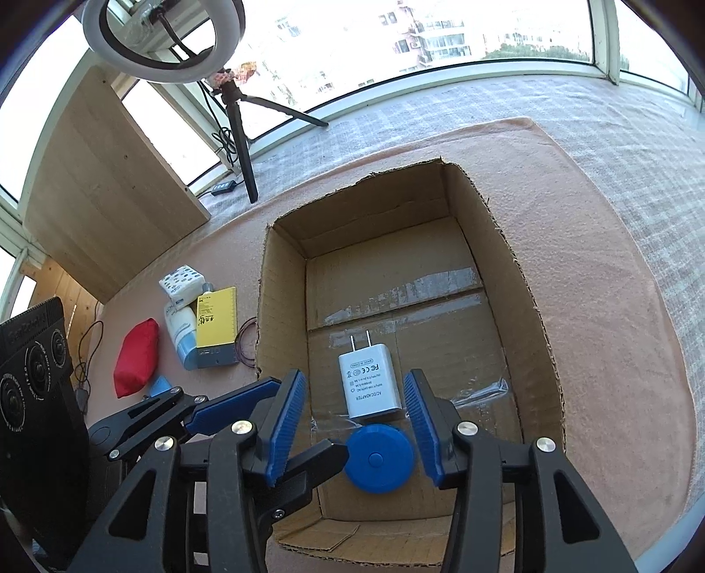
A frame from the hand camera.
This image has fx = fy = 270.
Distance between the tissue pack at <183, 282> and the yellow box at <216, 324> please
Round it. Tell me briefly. Around 9 centimetres, point to point.
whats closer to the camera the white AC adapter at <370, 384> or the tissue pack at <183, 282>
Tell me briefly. That would be the white AC adapter.
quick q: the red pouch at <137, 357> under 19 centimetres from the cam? No
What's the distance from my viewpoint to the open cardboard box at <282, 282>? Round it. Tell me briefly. It's about 22 centimetres away.
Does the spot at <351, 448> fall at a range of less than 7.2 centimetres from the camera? No
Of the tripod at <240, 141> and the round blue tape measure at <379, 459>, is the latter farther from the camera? No
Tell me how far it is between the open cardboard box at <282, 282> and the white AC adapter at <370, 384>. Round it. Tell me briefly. It comes to 11 centimetres.
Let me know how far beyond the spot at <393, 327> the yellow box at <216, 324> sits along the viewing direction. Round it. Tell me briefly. Roughly 7 centimetres farther from the camera.
